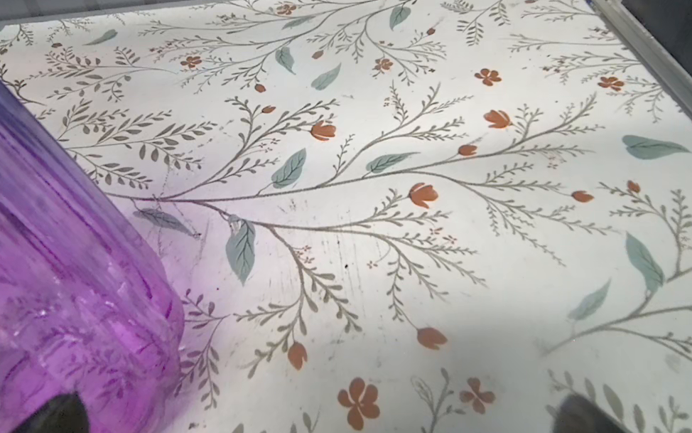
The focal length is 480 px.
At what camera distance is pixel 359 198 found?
26.0 centimetres

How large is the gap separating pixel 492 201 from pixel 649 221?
0.074 metres

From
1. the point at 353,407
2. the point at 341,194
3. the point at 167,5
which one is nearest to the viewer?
the point at 353,407

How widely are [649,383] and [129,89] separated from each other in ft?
1.085

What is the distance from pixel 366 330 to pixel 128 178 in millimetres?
162

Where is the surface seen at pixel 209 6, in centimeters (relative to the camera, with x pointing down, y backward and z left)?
(-17.1, -38.9, 11.9)

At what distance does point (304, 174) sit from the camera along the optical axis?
271 mm

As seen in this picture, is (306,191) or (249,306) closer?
(249,306)

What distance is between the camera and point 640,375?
20.3 cm

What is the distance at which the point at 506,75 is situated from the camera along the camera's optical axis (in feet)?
1.039

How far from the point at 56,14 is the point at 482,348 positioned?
1.388 ft

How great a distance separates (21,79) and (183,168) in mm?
173

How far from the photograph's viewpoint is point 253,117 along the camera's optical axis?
0.989ft

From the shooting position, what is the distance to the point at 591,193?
25.6cm

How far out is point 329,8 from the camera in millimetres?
377

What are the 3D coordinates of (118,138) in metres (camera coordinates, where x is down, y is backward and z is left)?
(-0.048, -0.296, 0.147)

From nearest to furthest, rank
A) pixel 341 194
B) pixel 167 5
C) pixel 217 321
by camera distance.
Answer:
pixel 217 321
pixel 341 194
pixel 167 5

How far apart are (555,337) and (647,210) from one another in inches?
3.45

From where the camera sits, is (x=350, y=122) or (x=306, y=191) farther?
(x=350, y=122)

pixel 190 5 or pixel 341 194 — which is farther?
pixel 190 5

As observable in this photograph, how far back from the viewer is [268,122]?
29.8cm

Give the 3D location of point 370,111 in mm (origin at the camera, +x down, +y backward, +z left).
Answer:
(-64, -301, -14)

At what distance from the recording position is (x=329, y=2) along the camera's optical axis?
0.383m
